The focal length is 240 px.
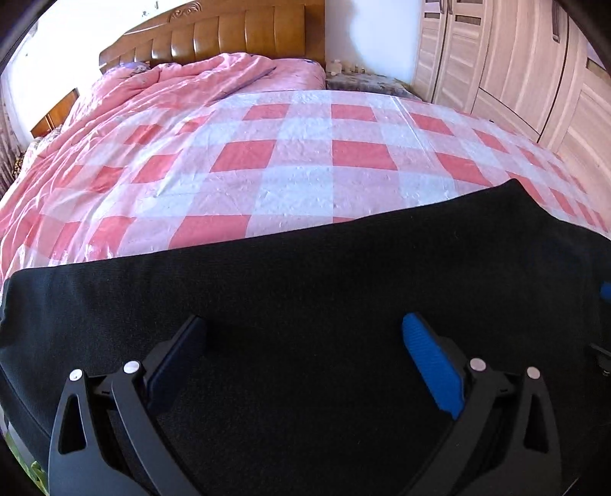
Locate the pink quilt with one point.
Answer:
(172,88)

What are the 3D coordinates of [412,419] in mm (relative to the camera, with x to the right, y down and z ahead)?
(51, 80, 84)

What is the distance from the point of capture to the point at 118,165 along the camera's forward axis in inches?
9.92

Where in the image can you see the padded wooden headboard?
(229,42)

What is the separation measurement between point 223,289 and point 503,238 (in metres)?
0.191

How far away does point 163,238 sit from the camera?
16.2cm

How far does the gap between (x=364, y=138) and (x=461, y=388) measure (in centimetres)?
24.0

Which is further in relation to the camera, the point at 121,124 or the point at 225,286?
the point at 121,124

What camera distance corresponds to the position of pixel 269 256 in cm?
12.8

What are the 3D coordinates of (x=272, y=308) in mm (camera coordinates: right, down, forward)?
(-16, 28, 116)

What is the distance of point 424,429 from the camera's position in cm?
8.0

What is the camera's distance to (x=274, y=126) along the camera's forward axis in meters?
0.250

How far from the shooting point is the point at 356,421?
0.087 meters

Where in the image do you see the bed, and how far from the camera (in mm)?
(306, 160), 207 mm

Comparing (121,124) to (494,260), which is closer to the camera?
(494,260)

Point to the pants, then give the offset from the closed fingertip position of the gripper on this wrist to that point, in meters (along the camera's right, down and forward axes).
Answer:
(306, 305), offset (0.001, -0.008, -0.014)

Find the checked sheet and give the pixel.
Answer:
(363, 157)

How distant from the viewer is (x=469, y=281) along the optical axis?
0.117 m

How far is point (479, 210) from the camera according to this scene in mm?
138

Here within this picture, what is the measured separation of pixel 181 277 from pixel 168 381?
69mm

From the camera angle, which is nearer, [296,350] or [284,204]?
[296,350]

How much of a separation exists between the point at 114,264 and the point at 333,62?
163.0cm
